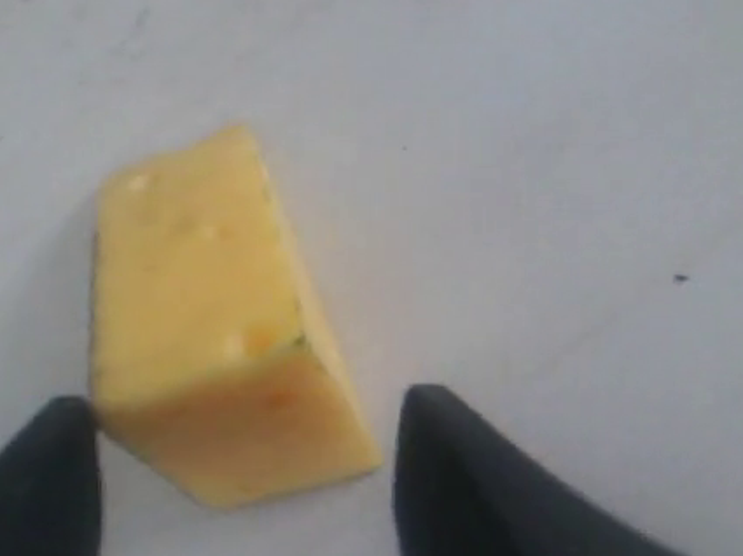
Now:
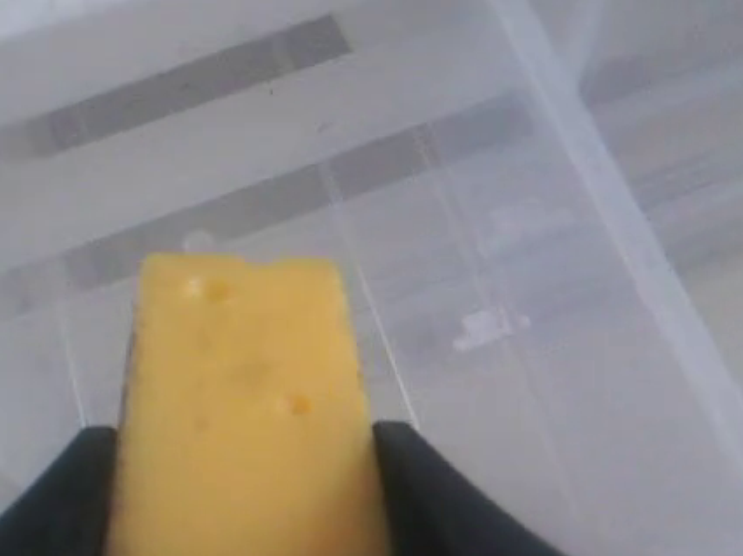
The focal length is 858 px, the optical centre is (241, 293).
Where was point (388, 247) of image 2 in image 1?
out of view
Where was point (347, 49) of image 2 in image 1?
out of view
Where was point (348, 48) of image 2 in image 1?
out of view
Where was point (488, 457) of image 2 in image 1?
out of view
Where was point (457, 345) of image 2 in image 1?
out of view
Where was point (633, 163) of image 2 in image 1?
out of view
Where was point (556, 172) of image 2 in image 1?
out of view
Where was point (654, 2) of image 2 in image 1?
out of view
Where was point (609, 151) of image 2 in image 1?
out of view
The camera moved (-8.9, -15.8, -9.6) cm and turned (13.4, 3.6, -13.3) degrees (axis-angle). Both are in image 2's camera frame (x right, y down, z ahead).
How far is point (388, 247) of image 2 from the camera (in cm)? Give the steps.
In image 1: out of view, so can't triangulate
Estimated depth ≈ 27.2 cm
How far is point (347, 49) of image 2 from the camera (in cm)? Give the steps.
In image 1: out of view, so can't triangulate
Estimated depth ≈ 19.0 cm
